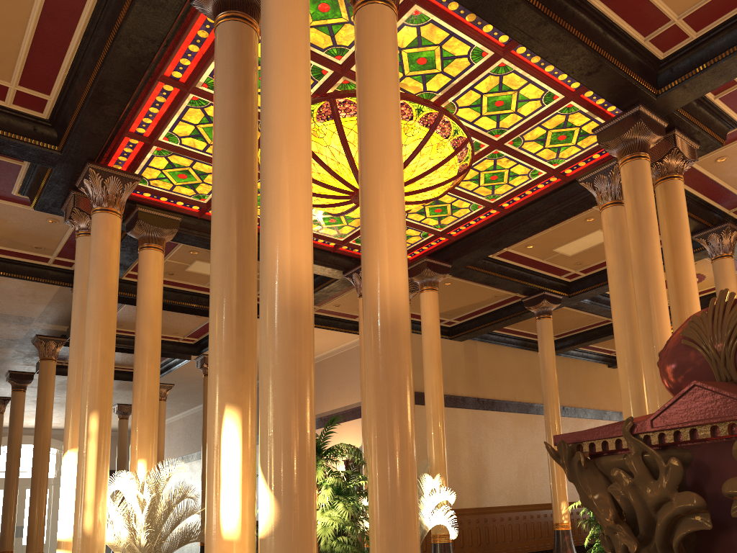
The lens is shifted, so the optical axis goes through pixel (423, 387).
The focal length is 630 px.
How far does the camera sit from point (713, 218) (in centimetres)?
1102

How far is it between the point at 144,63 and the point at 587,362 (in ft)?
57.4

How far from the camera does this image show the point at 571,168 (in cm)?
929

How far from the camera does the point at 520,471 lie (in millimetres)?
18110

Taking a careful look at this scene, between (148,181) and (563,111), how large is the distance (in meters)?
5.79

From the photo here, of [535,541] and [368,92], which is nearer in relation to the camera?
[368,92]

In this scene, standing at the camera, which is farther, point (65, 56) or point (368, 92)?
point (65, 56)

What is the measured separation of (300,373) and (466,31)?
4.52m

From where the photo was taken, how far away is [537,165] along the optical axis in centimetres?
907

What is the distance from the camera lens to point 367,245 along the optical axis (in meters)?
4.64

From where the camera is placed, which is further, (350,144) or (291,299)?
(350,144)

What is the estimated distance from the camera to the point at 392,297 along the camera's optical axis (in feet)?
14.8

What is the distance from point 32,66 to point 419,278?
6654 mm

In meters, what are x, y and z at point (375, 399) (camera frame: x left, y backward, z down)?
(0.30, -4.40, 0.08)

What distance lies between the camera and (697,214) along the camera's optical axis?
10.6 metres

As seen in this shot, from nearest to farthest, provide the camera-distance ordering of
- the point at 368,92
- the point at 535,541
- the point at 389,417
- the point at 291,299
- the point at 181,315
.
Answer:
1. the point at 291,299
2. the point at 389,417
3. the point at 368,92
4. the point at 181,315
5. the point at 535,541

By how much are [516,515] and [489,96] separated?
12529 mm

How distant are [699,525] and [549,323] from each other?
13388 millimetres

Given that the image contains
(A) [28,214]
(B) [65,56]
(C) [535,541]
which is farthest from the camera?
(C) [535,541]

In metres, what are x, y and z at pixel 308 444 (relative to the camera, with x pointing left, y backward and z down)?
(0.67, -3.85, 0.35)

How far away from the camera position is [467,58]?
688 centimetres

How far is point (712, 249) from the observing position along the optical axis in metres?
11.0

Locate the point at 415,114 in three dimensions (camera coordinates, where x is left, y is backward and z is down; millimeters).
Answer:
(72, -7508, -3285)
